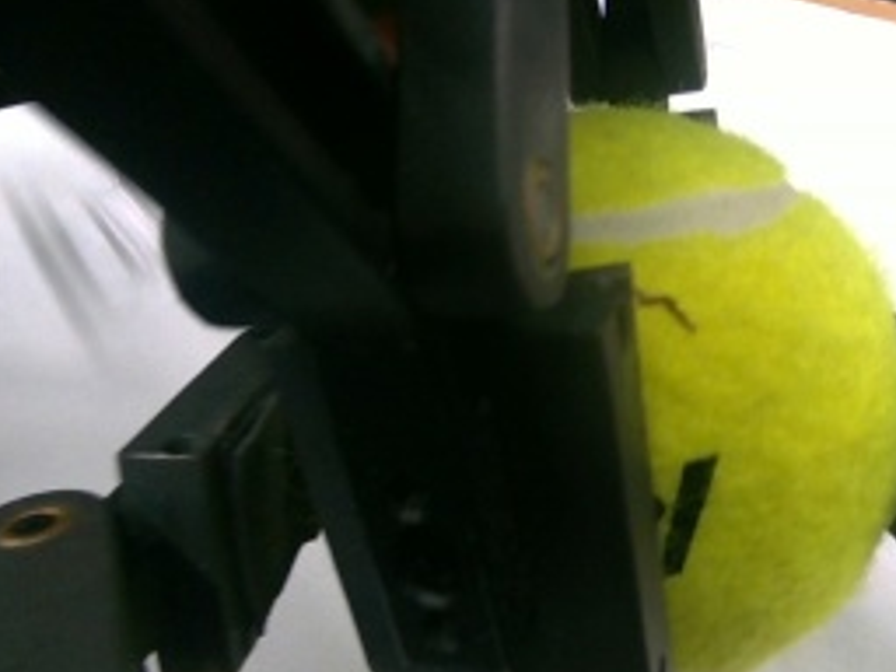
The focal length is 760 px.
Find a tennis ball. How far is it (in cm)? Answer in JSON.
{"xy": [764, 320], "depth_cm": 5.3}
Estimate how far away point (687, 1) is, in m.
0.094
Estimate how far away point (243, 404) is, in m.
0.073
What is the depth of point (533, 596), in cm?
5.0
